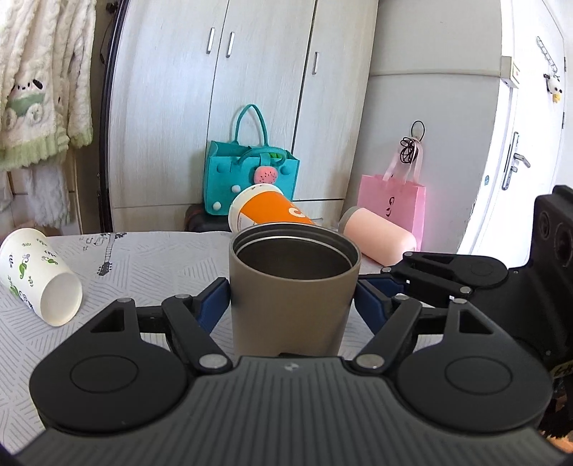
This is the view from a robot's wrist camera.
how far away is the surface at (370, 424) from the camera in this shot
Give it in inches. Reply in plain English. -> The distance between the camera and the surface at (370, 424) comes out to 1.5 inches.
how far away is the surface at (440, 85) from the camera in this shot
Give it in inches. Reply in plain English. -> The distance between the camera and the surface at (440, 85) comes out to 30.6 inches.
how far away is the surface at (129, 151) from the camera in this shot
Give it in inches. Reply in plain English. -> The distance between the camera and the surface at (129, 151) comes out to 29.6 inches.
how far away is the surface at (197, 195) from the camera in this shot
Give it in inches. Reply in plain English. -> The distance between the camera and the surface at (197, 195) comes out to 36.9 inches.
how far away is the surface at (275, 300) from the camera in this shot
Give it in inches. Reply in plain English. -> The distance between the camera and the surface at (275, 300) comes out to 4.7 inches.
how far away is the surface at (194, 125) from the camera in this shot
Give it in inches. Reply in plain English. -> The distance between the camera and the surface at (194, 125) comes out to 32.8 inches.
